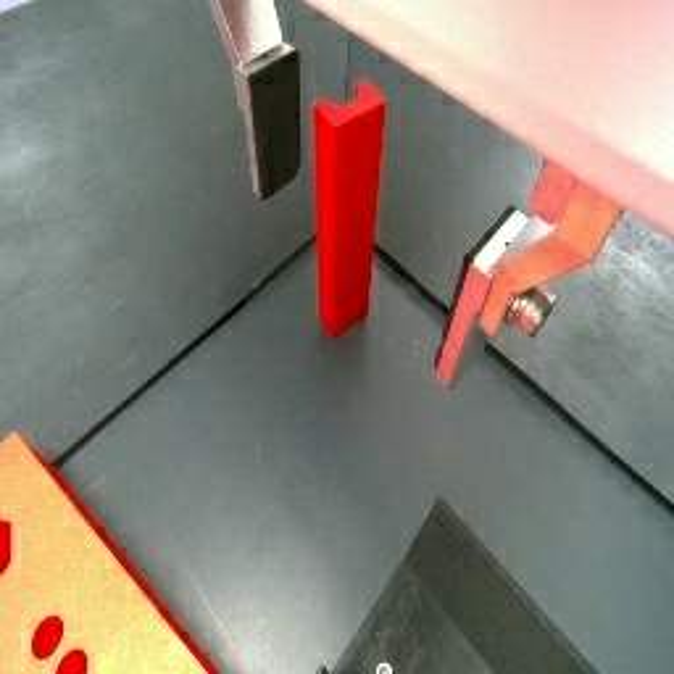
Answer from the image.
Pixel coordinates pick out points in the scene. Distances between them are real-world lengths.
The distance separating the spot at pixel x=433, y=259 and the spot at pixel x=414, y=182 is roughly 2.2 inches.
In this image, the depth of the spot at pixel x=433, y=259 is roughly 14.2 inches.
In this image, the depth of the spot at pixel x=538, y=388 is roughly 12.9 inches.
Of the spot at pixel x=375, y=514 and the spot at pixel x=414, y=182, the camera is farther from the spot at pixel x=414, y=182.
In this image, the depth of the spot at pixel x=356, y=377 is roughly 13.1 inches.
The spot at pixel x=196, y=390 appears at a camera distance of 12.9 inches.
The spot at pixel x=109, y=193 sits 12.0 inches from the camera.
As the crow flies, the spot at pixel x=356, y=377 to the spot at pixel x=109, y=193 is 8.5 inches.
